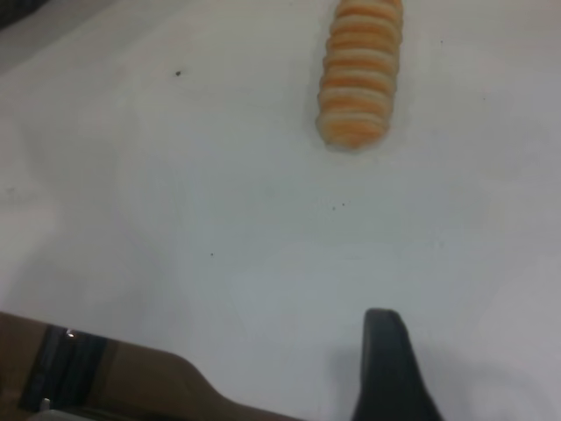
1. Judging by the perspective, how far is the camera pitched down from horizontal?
about 76°
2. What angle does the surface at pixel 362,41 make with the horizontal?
about 7°
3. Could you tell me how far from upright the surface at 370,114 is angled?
about 76°
